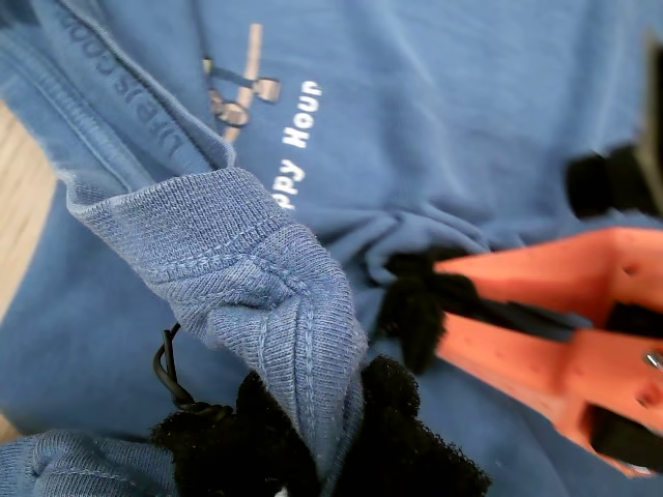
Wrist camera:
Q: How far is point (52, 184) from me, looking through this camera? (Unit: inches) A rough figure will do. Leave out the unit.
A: 5
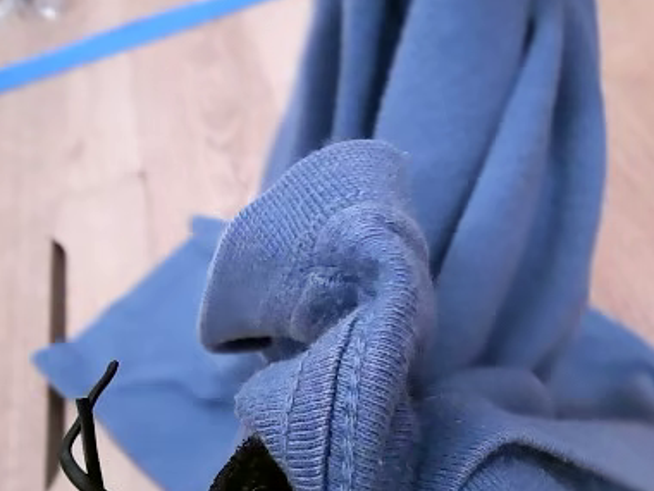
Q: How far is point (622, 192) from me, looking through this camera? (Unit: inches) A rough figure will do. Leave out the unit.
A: 15
